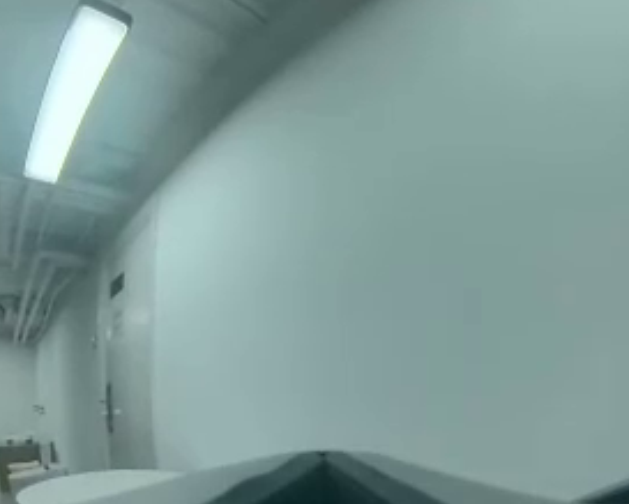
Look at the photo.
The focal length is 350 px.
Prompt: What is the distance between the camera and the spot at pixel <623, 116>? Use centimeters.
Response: approx. 46.1 cm

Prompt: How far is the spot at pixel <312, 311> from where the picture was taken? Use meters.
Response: approx. 0.854 m

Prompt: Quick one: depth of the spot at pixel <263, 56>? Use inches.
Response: approx. 48.7 in

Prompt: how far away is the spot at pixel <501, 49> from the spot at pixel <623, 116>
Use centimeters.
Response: approx. 28.8 cm

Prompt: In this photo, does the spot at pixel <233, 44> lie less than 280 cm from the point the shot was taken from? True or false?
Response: true

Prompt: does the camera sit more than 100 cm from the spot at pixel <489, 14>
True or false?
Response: false

